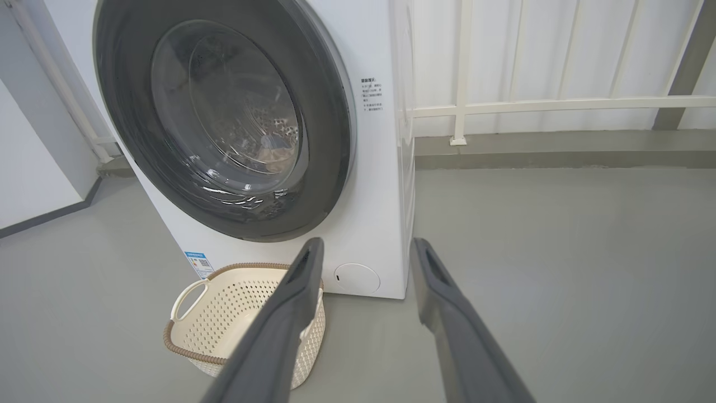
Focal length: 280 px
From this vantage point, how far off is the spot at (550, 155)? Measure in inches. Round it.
42 in

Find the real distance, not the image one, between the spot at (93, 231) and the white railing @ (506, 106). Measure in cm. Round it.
182 cm

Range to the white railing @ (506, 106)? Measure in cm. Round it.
111 cm

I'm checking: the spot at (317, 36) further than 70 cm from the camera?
no

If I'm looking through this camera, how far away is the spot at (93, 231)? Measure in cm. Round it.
114 cm

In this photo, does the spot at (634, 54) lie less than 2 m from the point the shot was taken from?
yes

